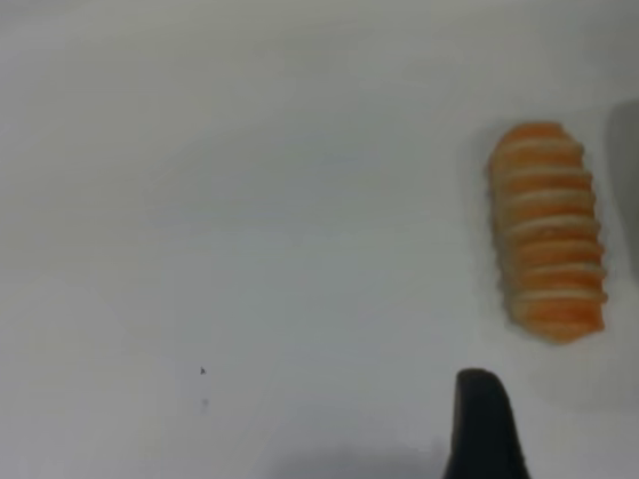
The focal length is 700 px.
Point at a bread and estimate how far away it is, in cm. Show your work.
Position in the image: (544, 222)
Opposite edges: (531, 124), (564, 342)
Size in pixels = √((564 − 531)² + (342 − 124)²) = 220 px
Actual size ≈ 14.6 cm
Distance = focal length × actual size / size in pixels = 700 × 14.6 / 220 = 46.5 cm
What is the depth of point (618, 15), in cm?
52.5
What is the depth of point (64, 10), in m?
0.544
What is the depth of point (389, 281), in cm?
47.3
